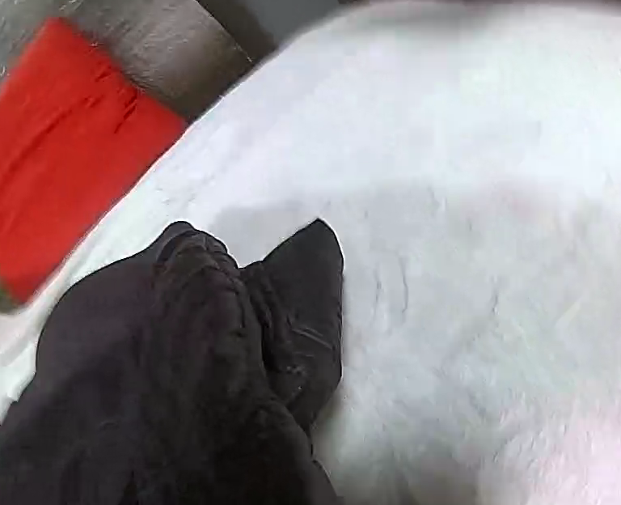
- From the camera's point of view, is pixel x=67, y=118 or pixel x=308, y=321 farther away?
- Pixel x=67, y=118.
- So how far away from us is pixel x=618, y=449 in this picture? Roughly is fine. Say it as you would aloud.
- Twelve centimetres.
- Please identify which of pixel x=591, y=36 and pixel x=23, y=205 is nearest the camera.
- Pixel x=591, y=36.
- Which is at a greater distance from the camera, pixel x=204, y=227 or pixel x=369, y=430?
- Pixel x=204, y=227.
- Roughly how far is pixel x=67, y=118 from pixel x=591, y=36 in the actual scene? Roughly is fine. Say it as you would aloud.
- Seventy centimetres.
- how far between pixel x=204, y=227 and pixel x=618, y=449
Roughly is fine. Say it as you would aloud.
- Thirty-three centimetres.
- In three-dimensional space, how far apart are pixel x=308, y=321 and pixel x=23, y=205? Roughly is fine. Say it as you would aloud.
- Sixty-five centimetres.
